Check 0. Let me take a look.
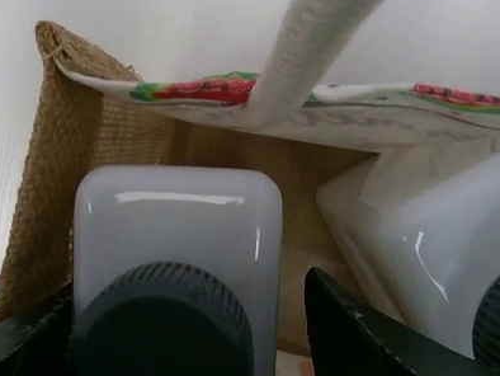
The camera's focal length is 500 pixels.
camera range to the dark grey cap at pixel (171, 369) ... 8.8 centimetres
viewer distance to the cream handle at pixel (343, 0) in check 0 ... 5.6 centimetres
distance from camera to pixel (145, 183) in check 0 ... 10.7 centimetres
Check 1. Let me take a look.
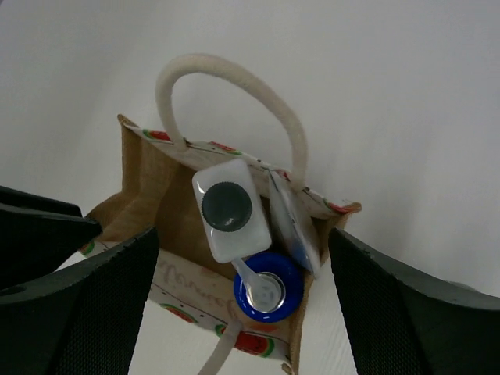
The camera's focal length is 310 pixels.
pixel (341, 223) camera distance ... 23.3 centimetres
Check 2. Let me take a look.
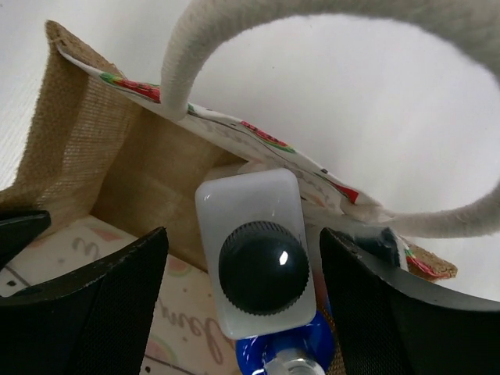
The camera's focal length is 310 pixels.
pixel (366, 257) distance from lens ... 10.5 centimetres
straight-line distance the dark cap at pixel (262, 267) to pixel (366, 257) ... 3.7 centimetres
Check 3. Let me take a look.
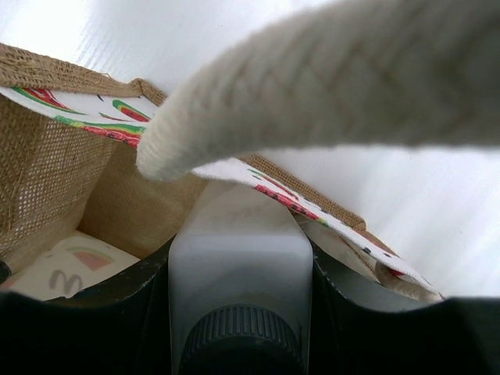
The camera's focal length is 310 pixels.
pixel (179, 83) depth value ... 22.7 centimetres
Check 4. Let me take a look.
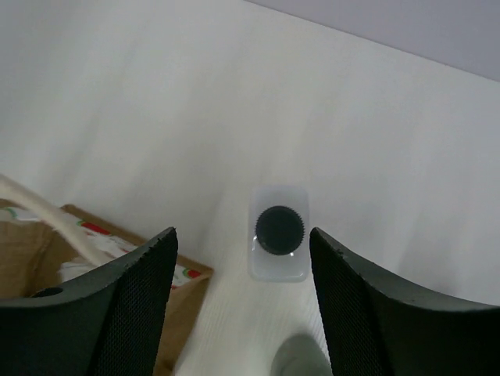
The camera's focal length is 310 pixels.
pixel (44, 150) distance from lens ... 42.1 centimetres
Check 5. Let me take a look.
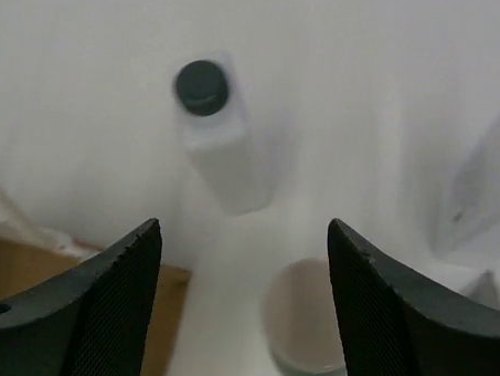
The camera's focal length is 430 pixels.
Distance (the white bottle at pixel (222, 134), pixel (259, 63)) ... 23.0 centimetres
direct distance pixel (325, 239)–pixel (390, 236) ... 5.9 centimetres
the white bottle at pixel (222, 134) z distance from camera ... 27.9 centimetres
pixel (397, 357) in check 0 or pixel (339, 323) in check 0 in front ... pixel (397, 357) in check 0
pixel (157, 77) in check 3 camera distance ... 22.5 centimetres
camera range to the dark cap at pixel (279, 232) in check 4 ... 21.3 centimetres
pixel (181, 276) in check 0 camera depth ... 9.6 centimetres
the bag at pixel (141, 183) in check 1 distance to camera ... 33.5 centimetres
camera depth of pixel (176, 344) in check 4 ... 36.2 centimetres
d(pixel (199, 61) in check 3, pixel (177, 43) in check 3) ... 2.0 centimetres
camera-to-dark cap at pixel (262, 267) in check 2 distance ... 11.2 centimetres
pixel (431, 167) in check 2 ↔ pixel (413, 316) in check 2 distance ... 28.8 centimetres
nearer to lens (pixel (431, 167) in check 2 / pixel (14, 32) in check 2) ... pixel (14, 32) in check 2
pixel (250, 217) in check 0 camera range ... 10.7 centimetres
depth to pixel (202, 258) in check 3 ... 9.4 centimetres
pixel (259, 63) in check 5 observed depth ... 48.1 centimetres
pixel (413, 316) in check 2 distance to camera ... 6.6 centimetres
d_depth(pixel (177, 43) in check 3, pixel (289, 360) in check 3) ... 14.2 centimetres
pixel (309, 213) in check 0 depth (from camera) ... 26.1 centimetres
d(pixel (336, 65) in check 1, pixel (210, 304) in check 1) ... 35.0 centimetres
